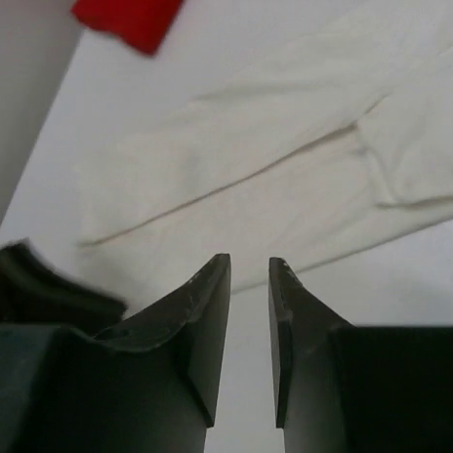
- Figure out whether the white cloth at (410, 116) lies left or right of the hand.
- The white cloth at (410, 116)? right.
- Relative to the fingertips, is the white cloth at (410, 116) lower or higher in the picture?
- In the picture, the white cloth at (410, 116) appears higher than the fingertips.
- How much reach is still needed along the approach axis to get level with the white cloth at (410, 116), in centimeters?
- Around 20.1 cm forward.
